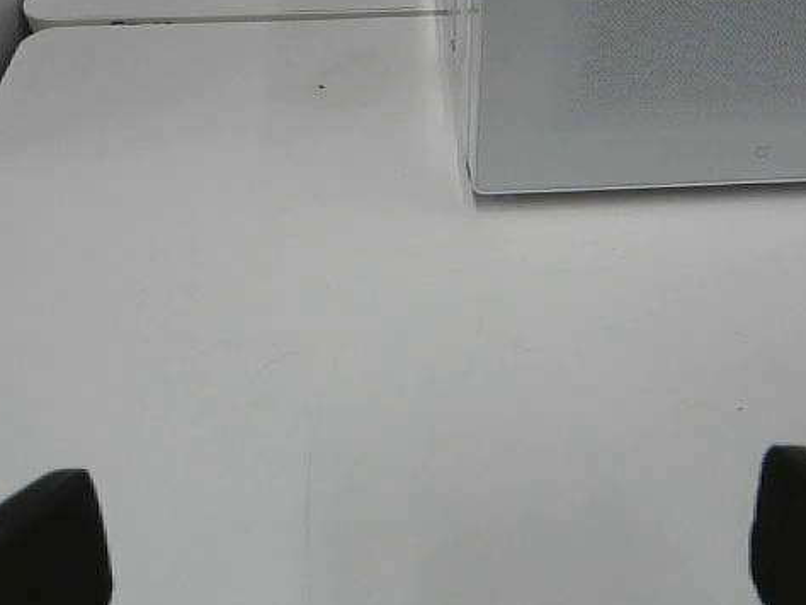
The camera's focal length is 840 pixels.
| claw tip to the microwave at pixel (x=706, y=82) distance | 444 millimetres |
